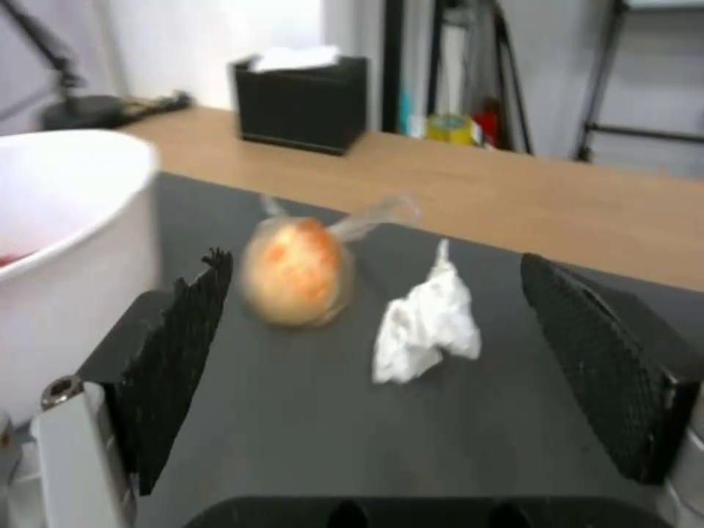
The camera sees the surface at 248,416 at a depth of 25 centimeters.
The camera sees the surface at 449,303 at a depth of 26 centimeters.
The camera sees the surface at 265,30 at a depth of 65 centimeters.
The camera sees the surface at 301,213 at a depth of 45 centimeters.
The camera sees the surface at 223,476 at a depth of 22 centimeters.
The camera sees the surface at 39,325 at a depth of 21 centimeters.
